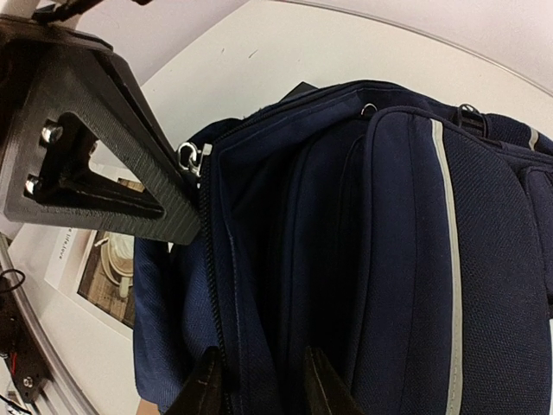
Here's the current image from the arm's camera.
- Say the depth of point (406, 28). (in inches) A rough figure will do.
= 17
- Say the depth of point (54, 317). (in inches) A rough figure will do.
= 12
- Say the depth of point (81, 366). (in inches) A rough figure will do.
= 10
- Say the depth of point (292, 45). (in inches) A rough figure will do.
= 17
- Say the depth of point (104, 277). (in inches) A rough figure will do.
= 10
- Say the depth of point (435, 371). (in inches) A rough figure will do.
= 4
